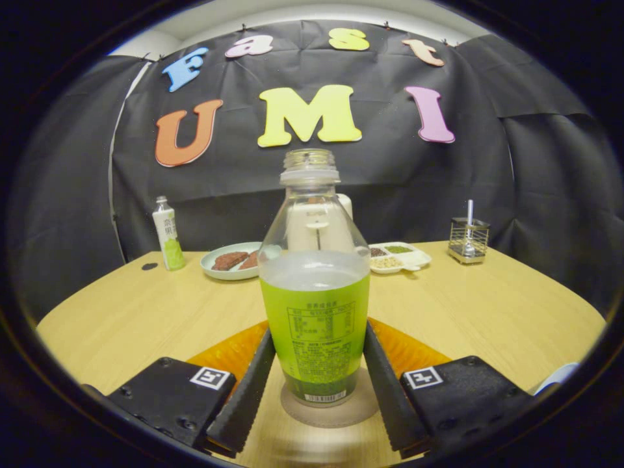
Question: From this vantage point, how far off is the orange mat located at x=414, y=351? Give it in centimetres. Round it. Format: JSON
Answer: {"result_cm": 9}

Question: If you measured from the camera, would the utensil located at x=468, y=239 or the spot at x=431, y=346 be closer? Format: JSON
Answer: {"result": "spot at x=431, y=346"}

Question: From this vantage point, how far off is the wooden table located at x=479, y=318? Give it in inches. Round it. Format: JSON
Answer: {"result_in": 7}

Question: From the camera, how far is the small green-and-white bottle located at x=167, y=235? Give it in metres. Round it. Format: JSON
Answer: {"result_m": 0.43}

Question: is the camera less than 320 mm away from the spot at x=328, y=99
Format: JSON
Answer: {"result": false}

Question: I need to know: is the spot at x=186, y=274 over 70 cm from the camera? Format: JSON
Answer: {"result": false}

